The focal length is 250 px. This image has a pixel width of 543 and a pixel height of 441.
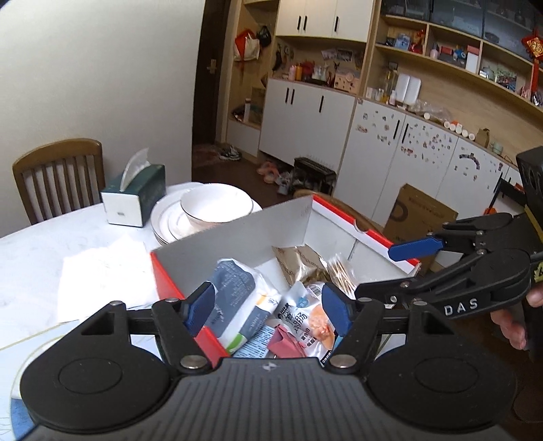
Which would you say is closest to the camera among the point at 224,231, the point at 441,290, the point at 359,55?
the point at 441,290

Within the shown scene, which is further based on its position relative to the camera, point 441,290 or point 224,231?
point 224,231

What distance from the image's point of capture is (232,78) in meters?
2.604

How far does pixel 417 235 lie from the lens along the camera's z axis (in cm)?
149.4

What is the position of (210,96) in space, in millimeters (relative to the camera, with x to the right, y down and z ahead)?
(-693, -1555, 2724)

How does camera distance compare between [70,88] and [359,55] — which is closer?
[70,88]

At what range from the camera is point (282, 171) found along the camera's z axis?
8.296 feet

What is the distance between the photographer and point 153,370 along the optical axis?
0.171 feet

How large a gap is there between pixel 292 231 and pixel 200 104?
110.67 inches

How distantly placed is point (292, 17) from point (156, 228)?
237.0 cm

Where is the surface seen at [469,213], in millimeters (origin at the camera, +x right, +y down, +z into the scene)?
(1333, -86, 1295)

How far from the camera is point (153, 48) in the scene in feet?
2.735

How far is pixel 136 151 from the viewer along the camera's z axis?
1.062 m

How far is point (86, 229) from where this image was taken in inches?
16.35

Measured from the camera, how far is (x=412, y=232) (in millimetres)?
1516

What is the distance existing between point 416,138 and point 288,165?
4.491 feet

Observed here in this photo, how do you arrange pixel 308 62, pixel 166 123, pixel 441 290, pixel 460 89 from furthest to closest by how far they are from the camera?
pixel 308 62
pixel 460 89
pixel 166 123
pixel 441 290

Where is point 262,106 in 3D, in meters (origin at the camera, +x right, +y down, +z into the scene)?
(-0.064, -1.261, 2.470)

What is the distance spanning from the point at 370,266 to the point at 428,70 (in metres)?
1.917

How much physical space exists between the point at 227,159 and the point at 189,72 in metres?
1.737

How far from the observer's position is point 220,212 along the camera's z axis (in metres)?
0.425

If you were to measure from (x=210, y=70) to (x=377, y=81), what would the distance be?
6.194ft
